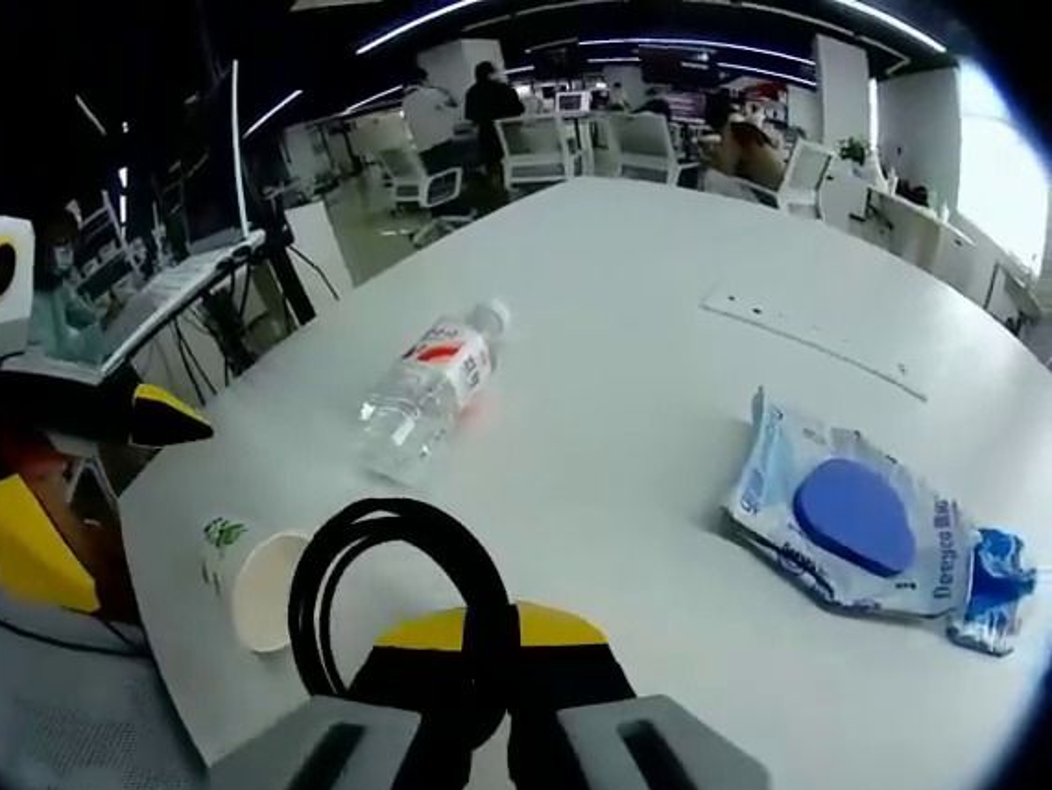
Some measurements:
[request] How wide must the gripper open to fit around the bottle at (418, 401)?
[reply] 5.6 cm
[request] how far between the cup at (250, 571) and the bottle at (418, 401)
[reply] 14.6 cm
[request] From where the camera stands, is the bottle at (418, 401) or the cup at (250, 571) closer?
[reply] the cup
